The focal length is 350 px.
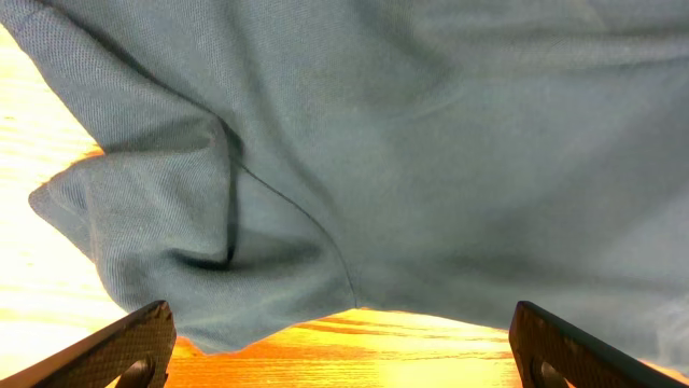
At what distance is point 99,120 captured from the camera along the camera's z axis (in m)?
0.172

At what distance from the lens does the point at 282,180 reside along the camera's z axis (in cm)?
20.4

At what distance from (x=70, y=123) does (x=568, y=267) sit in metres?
0.353

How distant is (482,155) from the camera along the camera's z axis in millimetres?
227

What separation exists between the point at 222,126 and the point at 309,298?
0.127 m

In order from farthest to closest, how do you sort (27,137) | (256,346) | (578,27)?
(256,346) → (578,27) → (27,137)

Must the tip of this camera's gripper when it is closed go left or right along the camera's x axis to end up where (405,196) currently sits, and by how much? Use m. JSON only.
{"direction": "right", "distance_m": 0.040}

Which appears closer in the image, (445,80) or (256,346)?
(445,80)

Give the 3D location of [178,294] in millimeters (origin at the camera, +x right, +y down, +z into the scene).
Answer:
(-102, 61, 212)

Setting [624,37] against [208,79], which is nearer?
[208,79]

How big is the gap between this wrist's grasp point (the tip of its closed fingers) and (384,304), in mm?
172

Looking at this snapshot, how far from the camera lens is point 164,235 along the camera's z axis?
0.613ft

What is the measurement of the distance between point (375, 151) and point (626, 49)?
175mm

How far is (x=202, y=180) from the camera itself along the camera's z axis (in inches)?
7.24

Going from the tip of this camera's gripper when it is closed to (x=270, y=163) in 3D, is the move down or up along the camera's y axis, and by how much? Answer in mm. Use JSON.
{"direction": "up", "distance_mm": 52}

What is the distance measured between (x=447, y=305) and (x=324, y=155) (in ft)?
0.517

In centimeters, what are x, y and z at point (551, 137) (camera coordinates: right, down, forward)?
(13.9, -3.9, 23.4)

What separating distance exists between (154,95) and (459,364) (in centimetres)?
30.6

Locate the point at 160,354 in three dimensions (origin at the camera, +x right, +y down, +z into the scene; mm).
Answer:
(-47, 41, 88)

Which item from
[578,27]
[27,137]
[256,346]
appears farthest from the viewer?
[256,346]

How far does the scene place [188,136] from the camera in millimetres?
183

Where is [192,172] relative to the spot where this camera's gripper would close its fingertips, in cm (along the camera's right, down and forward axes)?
(-7.8, -4.5, 8.6)

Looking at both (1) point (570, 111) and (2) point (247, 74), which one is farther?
(1) point (570, 111)

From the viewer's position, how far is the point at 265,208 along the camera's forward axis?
208 millimetres

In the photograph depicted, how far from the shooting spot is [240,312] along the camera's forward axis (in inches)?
9.11

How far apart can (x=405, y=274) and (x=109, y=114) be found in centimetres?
20.3

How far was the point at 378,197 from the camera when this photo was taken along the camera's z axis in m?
0.222
